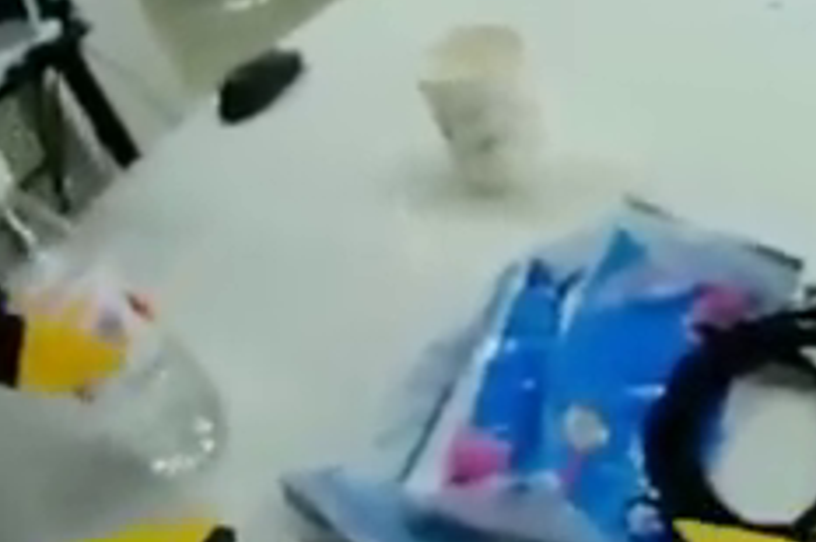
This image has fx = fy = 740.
Prompt: I need to know which is nearer the camera, the bottle near (x=141, y=393) or the cup near (x=481, y=99).
A) the cup B) the bottle
Response: B

Prompt: How much jaw opening does the cup near (x=481, y=99) require?
A) 5.4 centimetres B) 19.1 centimetres C) 8.2 centimetres D) 12.5 centimetres
Response: A

Prompt: Compute the depth of the blue packets near (x=551, y=400) in camera coordinates.
A) 67.3 centimetres B) 41.7 centimetres C) 25.9 centimetres D) 16.0 centimetres
Response: C

Prompt: length the cup near (x=481, y=99) please
A) 10.2 centimetres B) 3.7 centimetres C) 5.2 centimetres D) 7.3 centimetres
Response: A

